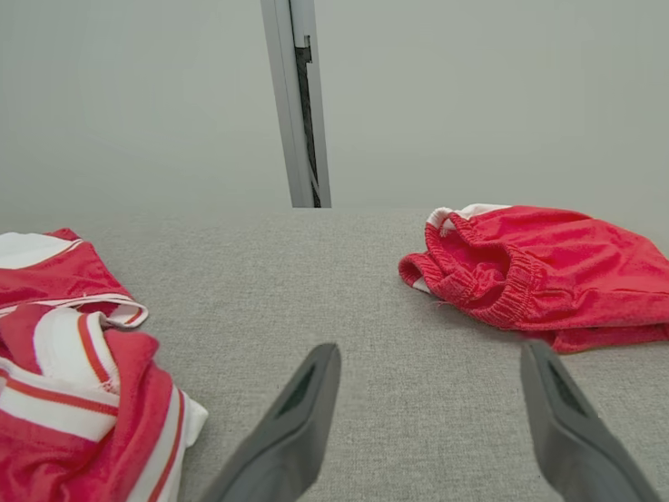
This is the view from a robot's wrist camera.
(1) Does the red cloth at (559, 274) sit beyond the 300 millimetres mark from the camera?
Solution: no
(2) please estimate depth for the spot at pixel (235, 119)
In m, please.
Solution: It's about 0.583 metres away.
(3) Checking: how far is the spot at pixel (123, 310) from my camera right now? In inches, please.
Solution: Maybe 10.8 inches.
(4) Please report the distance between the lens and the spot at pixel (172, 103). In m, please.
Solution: It's roughly 0.579 metres from the lens.
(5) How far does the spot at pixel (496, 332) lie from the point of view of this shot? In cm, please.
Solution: It's roughly 26.0 centimetres from the lens.
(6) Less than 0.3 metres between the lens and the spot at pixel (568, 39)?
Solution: no
